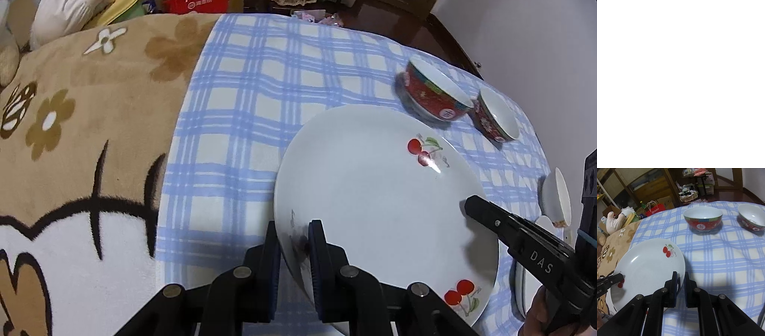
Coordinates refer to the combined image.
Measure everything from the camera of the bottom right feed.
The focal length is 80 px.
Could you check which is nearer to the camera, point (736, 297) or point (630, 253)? point (736, 297)
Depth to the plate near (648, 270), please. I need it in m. 0.175
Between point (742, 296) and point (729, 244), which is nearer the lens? point (742, 296)
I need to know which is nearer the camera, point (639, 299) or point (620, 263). point (639, 299)
